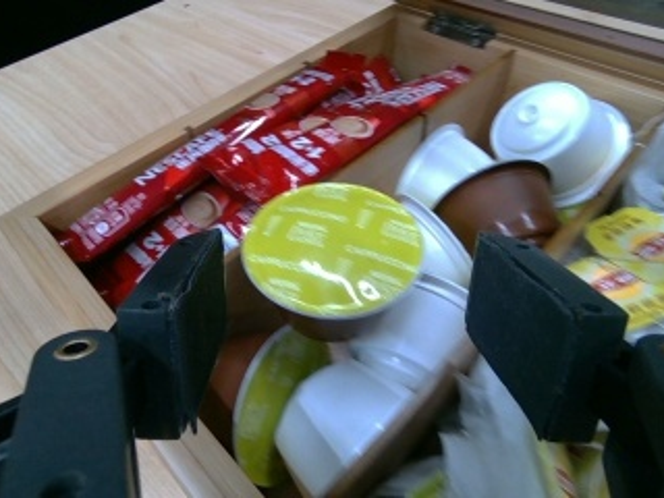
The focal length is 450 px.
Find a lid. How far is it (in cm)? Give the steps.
Pixel: (335, 245)
Edge pixels: (243, 251), (422, 251)
Size in pixels = 422 − 243 = 179 px
Physical size ≈ 5.1 cm
Depth = focal length × physical size / size in pixels = 450 × 5.1 / 179 = 12.8 cm
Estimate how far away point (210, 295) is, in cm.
8.7
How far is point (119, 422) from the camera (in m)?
0.051
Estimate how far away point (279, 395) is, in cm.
14.0
